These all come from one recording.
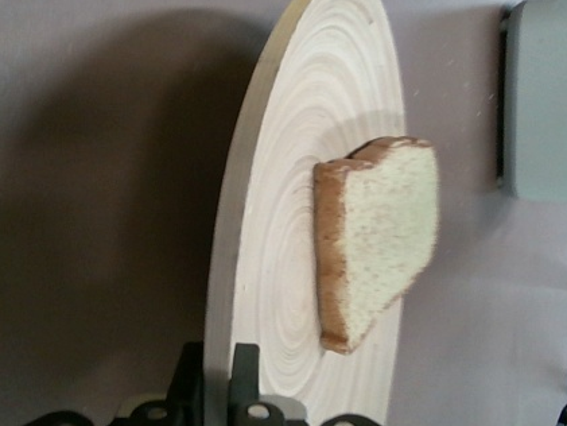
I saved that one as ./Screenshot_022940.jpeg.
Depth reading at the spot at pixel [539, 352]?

999 mm.

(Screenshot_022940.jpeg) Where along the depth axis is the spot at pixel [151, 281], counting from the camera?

238 mm.

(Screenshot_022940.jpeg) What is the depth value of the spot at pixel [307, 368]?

278 mm.

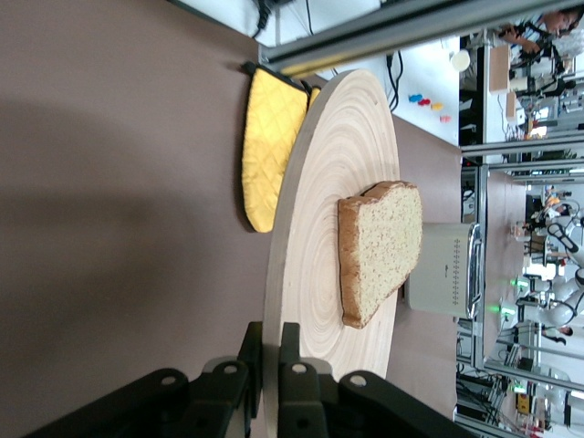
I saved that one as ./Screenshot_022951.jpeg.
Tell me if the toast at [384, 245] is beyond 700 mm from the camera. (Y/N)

N.

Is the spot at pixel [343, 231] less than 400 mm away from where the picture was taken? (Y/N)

Y.

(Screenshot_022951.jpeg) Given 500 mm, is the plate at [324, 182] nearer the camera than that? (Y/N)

Y.

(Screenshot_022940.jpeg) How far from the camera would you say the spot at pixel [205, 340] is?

143 mm.

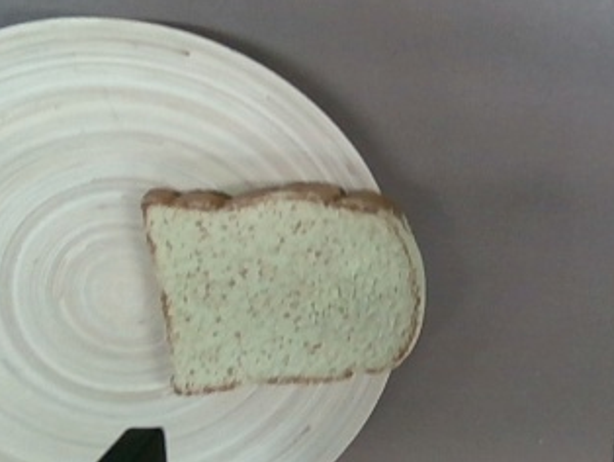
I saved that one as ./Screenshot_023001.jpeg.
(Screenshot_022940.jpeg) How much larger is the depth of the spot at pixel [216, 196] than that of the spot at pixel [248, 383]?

133 mm.

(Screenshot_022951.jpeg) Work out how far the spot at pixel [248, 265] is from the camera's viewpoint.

511 mm.

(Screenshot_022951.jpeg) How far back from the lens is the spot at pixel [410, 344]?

1068 mm.

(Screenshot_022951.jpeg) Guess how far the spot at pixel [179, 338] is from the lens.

421 mm.

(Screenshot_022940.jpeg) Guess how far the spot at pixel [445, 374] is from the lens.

582 mm.

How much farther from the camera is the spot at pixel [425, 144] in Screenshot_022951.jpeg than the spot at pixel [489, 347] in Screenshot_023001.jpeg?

647 mm.

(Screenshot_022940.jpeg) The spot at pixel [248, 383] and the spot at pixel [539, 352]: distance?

1011 mm.

